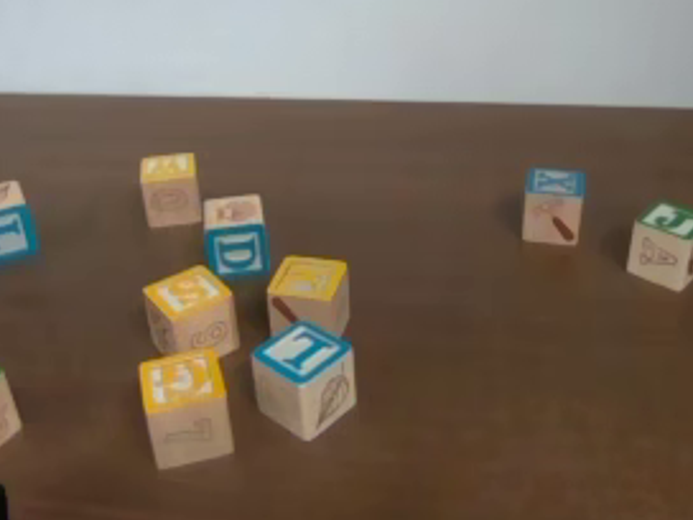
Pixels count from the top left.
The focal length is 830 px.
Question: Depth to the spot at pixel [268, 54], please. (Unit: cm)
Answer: Approximately 61.2 cm

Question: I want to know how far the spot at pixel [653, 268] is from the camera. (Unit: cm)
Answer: Approximately 41.1 cm

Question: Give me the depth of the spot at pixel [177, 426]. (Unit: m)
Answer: Approximately 0.318 m

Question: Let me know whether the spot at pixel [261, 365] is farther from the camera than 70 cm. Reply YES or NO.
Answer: NO

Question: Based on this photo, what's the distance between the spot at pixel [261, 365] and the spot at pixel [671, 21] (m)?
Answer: Approximately 0.403 m

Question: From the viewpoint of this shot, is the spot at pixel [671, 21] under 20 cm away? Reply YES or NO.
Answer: NO

